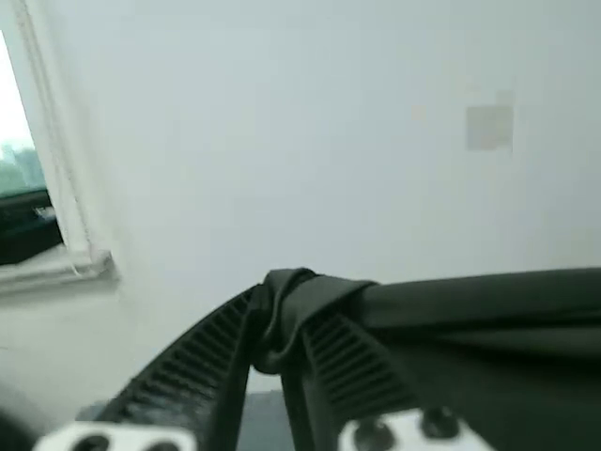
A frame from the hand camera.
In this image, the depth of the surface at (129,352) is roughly 67.2 cm.
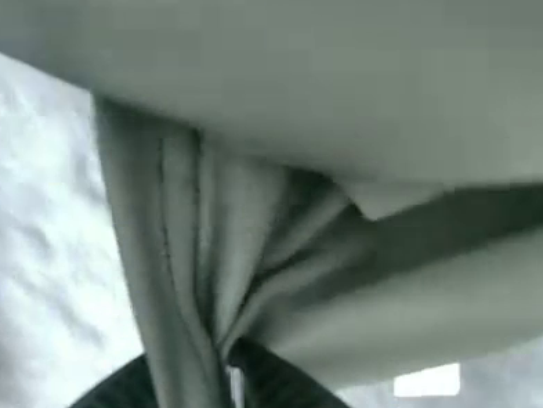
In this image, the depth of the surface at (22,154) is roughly 14.0 cm.
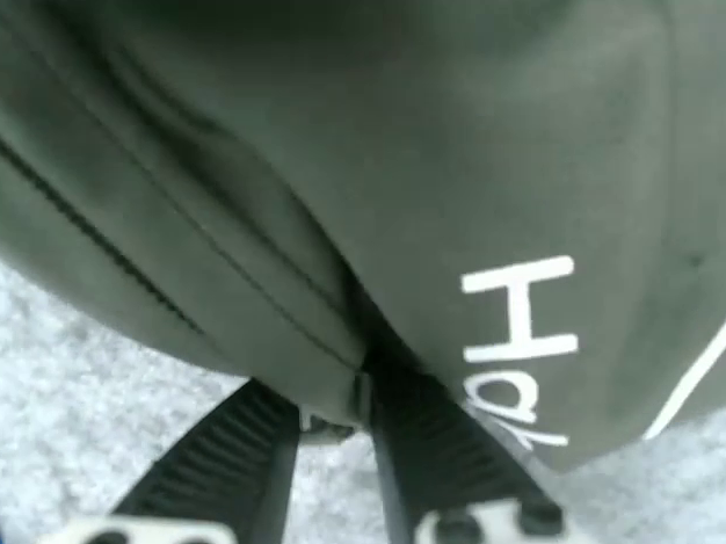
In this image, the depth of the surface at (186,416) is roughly 12.9 cm.
